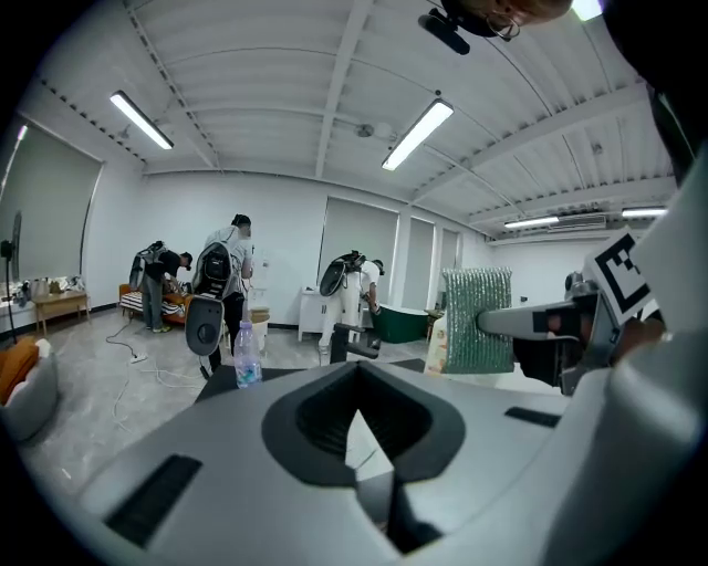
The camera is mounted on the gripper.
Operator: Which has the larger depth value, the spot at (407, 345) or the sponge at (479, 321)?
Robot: The spot at (407, 345).
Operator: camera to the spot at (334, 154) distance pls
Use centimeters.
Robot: 217.9 centimeters.
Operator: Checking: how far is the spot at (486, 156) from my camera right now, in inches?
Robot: 59.1 inches.
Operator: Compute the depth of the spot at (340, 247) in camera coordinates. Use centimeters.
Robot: 308.9 centimeters.
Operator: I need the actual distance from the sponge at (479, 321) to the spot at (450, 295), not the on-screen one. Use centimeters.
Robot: 4.6 centimeters.
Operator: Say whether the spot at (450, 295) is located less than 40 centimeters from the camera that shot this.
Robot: Yes.
